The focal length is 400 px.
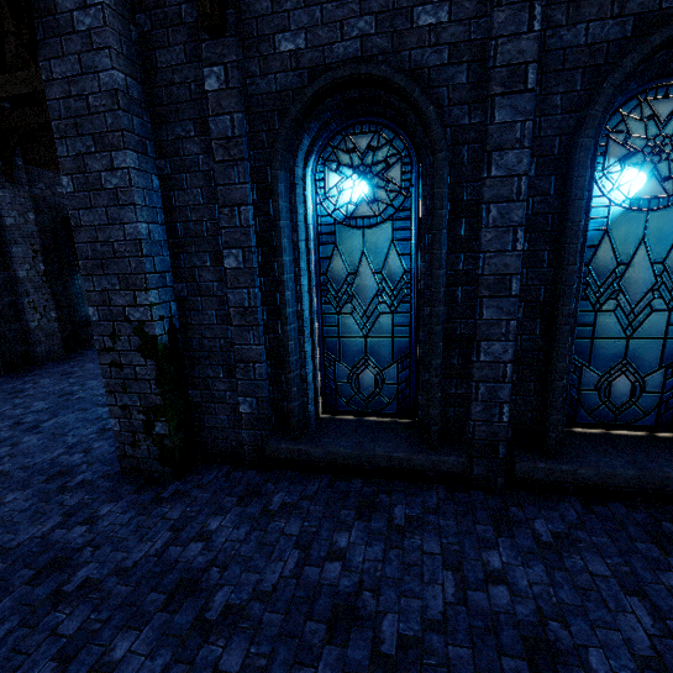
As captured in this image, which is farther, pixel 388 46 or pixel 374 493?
pixel 374 493

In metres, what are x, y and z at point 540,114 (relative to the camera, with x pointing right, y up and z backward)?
(1.97, 2.14, -4.04)

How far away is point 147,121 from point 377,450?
480 centimetres

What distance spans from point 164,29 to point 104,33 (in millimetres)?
676

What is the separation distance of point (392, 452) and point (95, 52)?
5.48 m

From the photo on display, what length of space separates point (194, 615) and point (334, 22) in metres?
5.81

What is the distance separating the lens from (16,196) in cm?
1136

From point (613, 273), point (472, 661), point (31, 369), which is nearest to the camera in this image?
point (472, 661)

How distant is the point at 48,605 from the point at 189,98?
5422 millimetres

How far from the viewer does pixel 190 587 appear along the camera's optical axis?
3.52 metres

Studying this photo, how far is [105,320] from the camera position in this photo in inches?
196

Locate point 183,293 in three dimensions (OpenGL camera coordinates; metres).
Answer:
(-2.04, 0.56, -5.22)

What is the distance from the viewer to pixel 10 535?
4.27m

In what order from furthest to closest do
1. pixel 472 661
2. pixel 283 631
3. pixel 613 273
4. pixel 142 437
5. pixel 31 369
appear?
pixel 31 369
pixel 142 437
pixel 613 273
pixel 283 631
pixel 472 661

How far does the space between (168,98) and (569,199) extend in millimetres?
4529

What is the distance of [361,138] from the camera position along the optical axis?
4771 mm

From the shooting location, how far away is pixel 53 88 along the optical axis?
175 inches

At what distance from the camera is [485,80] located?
408 centimetres

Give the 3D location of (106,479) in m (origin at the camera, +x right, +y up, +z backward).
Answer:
(-3.25, -2.04, -5.36)

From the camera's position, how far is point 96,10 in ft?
13.7

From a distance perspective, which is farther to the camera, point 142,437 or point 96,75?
point 142,437

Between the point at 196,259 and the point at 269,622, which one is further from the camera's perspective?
the point at 196,259

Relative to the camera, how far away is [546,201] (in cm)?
418
